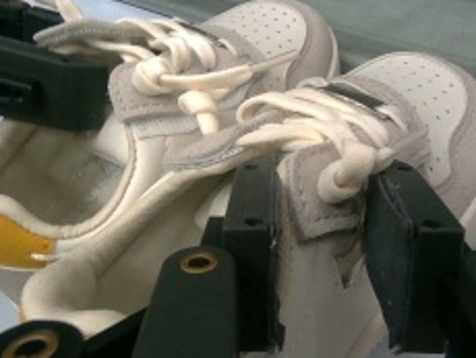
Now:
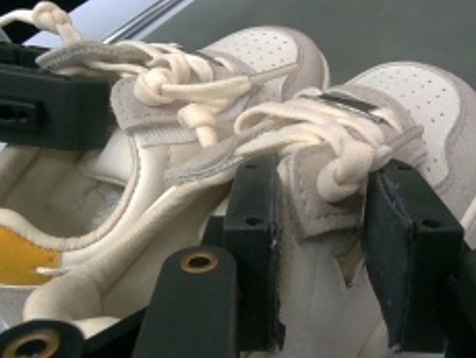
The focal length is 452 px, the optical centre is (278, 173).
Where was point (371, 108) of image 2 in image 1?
moved
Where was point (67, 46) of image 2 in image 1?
moved
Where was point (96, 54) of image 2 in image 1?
moved
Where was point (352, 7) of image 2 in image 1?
out of view
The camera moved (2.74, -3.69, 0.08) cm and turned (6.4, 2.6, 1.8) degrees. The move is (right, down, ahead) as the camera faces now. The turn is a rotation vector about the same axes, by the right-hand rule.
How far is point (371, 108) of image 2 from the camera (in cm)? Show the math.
Match in image 1: it moved, so can't triangulate
Depth ≈ 11.7 cm
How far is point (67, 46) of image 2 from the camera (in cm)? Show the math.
Match in image 1: it moved, so can't triangulate
Depth ≈ 15.2 cm
